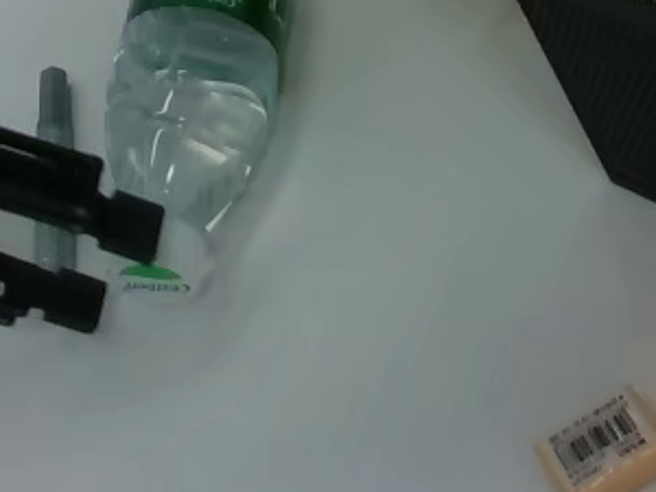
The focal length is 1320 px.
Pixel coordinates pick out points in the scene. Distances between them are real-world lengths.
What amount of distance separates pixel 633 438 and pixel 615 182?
0.299 feet

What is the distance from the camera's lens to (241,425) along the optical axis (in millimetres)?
431

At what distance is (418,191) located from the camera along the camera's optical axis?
0.448 m

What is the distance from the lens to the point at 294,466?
41.4 centimetres

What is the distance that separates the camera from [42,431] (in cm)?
46.7

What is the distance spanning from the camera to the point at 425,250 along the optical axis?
0.434 meters

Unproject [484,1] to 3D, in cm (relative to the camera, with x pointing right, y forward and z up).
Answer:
(5.7, 47.9, 8.9)

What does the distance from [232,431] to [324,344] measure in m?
0.041

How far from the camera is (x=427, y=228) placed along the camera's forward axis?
43.8 centimetres

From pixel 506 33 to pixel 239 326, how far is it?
0.457ft

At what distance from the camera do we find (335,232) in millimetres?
454

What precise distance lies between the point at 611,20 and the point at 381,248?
0.144 m

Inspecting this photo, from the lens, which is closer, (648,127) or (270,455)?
(648,127)

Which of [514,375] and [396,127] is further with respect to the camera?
[396,127]

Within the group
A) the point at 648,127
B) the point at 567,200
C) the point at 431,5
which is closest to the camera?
the point at 648,127

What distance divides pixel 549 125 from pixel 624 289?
0.069 m

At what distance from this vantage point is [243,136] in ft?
1.538

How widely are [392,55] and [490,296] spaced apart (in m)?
0.116

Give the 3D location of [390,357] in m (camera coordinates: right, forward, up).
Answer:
(0.019, 0.419, -0.035)

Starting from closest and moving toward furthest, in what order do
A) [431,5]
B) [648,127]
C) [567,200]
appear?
1. [648,127]
2. [567,200]
3. [431,5]

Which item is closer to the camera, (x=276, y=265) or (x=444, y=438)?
(x=444, y=438)

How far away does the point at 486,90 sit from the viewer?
45.7 centimetres

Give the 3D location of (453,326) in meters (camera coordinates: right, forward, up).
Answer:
(0.039, 0.414, -0.025)
